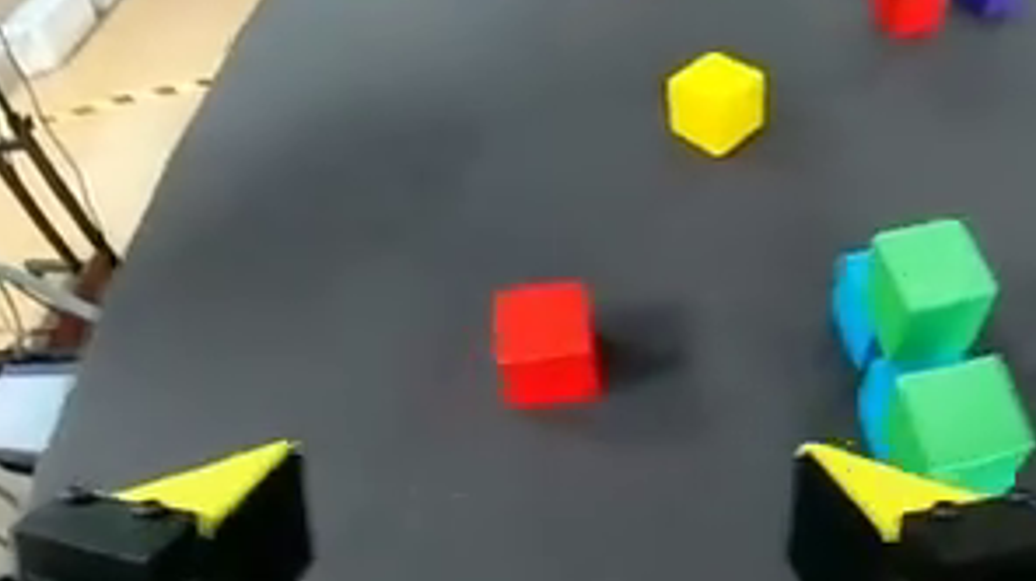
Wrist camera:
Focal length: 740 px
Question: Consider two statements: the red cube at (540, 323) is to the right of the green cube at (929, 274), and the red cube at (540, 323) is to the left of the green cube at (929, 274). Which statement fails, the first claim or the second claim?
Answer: the first claim

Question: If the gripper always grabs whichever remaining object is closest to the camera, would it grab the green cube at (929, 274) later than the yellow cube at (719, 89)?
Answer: no

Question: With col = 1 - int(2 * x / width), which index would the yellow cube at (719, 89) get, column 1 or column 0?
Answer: column 0

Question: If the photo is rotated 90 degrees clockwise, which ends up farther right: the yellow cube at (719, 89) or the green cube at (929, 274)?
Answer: the yellow cube

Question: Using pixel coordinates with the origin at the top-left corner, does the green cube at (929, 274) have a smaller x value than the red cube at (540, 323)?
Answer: no

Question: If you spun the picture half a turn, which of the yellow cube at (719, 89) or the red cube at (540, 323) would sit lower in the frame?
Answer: the yellow cube

